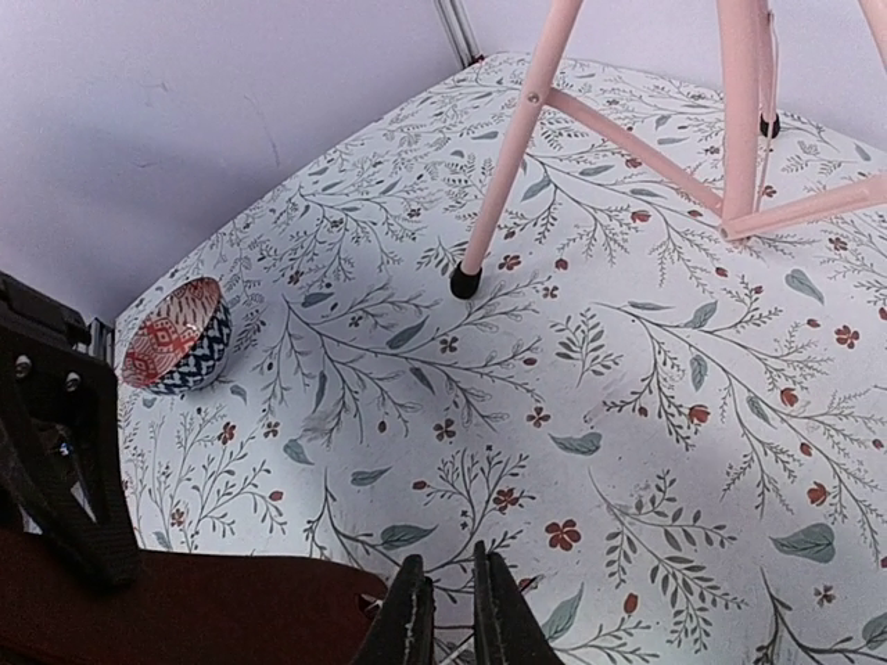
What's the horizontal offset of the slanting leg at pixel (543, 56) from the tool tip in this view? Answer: 44 mm to the right
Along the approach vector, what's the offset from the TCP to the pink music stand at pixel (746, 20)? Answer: 125 mm
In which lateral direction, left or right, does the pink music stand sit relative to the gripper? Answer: Right
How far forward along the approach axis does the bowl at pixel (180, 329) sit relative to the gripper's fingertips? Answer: 302 mm
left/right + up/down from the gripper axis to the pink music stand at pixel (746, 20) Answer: 129 mm to the right and 147 mm up
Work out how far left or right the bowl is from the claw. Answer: 250 mm to the left
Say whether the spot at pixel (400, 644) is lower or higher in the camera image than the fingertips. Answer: Lower
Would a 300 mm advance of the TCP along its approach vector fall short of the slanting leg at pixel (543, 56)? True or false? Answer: False
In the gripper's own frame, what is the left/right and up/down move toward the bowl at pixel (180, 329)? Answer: 250 mm to the left and 83 mm down
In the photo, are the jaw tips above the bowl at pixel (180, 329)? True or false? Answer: False
